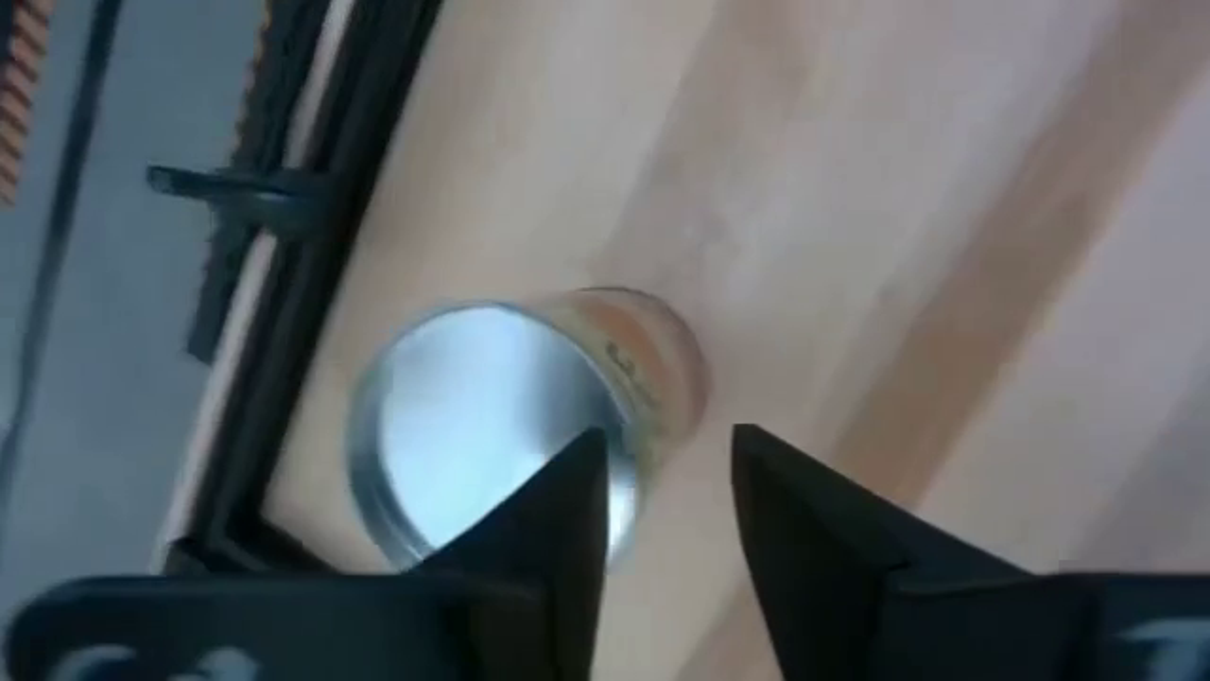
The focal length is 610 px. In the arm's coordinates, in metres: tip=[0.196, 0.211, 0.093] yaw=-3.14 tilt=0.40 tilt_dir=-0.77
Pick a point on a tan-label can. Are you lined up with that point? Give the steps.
Tan-label can: at (520, 426)
Where the gripper would land: (730, 381)
Gap right in the image ≈ -0.031 m
Gap up in the image ≈ 0.002 m
Image right, in the arm's axes = (cos(yaw), sin(yaw)) = (cos(-3.14), sin(-3.14)) = (-1.000, -0.002)
Image up, in the arm's axes = (-sin(yaw), cos(yaw)) = (0.002, -1.000)
Move = gap right × image right + gap up × image up = -0.031 × (-1.000, -0.002) + 0.002 × (0.002, -1.000) = (0.031, -0.002) m
Target = tip + move = (0.196, 0.211) + (0.031, -0.002) = (0.227, 0.209) m
Length of the move = √(0.031² + (-0.002)²) = 0.031 m
Lined up (within 0.02 m)? 0.031 ≥ 0.02, so no
